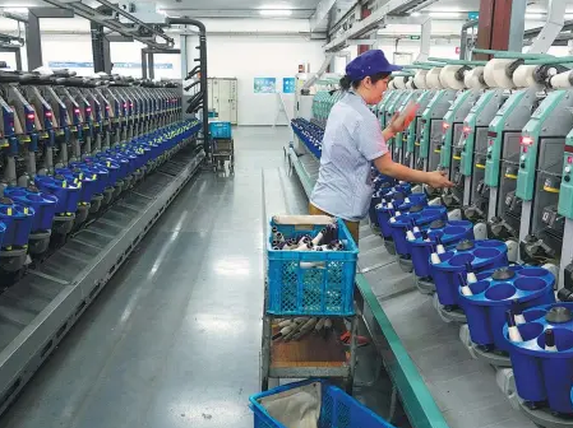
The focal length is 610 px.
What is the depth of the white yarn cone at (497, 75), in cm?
391.0
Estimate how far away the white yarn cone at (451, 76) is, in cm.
478.5
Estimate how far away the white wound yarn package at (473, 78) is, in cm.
431.6
